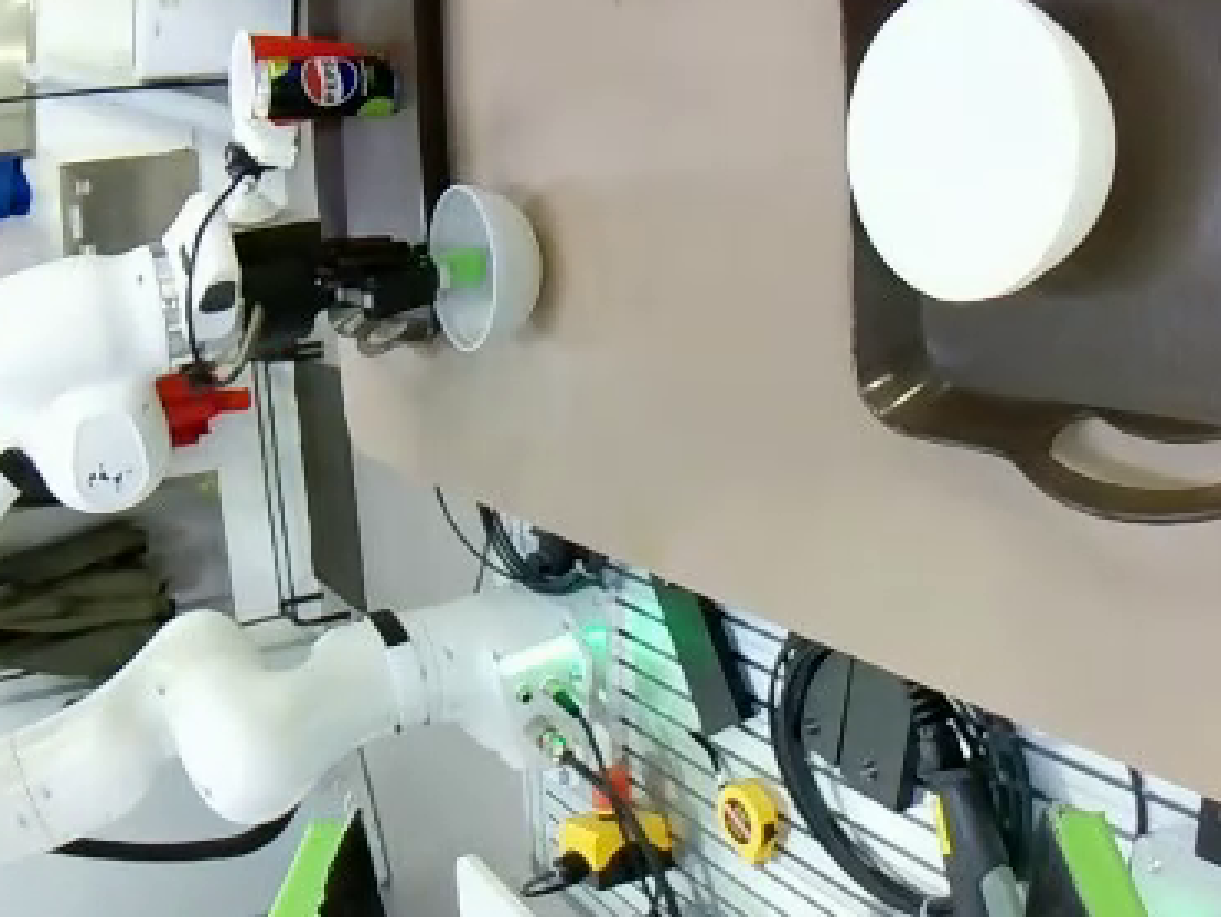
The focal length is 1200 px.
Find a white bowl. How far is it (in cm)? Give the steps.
Pixel: (484, 312)
Edge pixels: (477, 190), (496, 338)
Apparent span = sqrt((496 - 477)^2 + (338 - 190)^2) = 149 px
True span ≈ 9.9 cm
Depth = focal length * true span / apparent span = 1200 * 9.9 / 149 = 79.7 cm
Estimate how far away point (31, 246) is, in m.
3.66
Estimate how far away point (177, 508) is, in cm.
392.3
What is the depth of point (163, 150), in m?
3.81
